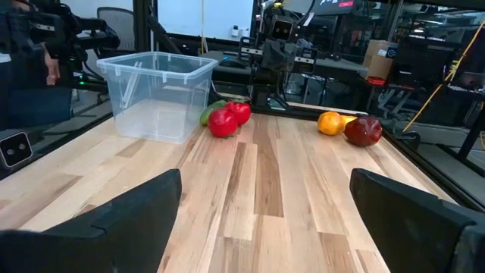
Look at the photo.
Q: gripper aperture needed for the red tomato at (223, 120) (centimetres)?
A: 6.6 cm.
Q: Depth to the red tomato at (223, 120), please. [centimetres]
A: 53.9 cm.
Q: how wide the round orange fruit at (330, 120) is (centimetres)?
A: 6.8 cm.
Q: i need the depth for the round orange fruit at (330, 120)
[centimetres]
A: 64.3 cm.
